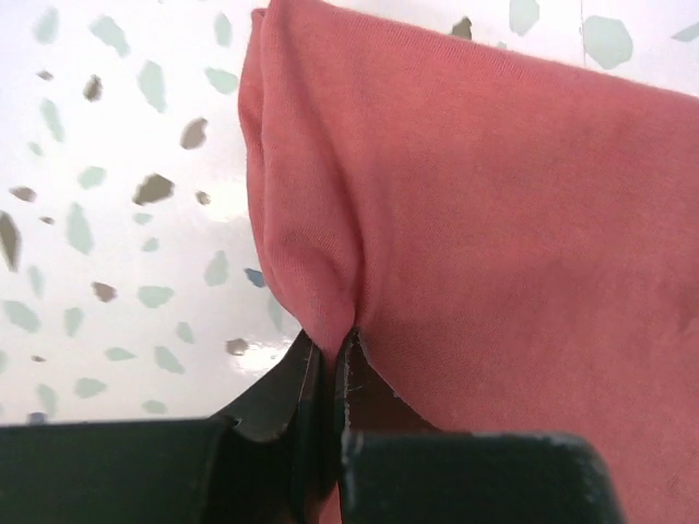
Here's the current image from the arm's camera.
is the camera less than 19 centimeters away from the point at (490, 198)
True or false?
Answer:
true
What distance is there between the point at (490, 198) and the point at (190, 129) in centimetres?
Answer:
It's about 11.7 centimeters.
Between the point at (654, 316) and the point at (190, 129), what's closest to the camera?
Answer:
It's the point at (654, 316).
